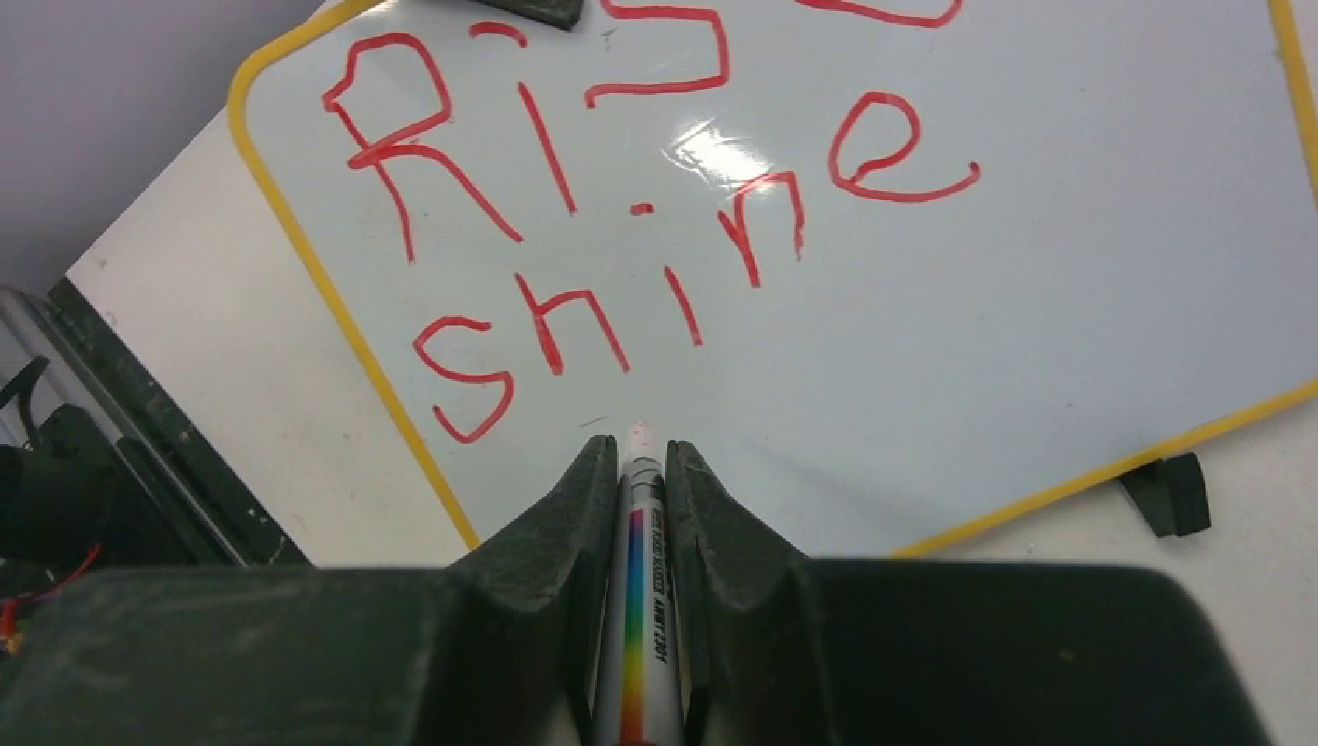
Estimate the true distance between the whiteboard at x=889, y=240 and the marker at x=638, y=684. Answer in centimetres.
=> 20.4 centimetres
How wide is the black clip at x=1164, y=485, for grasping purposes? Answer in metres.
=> 0.025 metres
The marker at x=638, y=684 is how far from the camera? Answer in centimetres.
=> 7.9 centimetres
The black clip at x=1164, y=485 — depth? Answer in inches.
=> 9.9 inches
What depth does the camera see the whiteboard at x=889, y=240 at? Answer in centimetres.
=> 24.3 centimetres
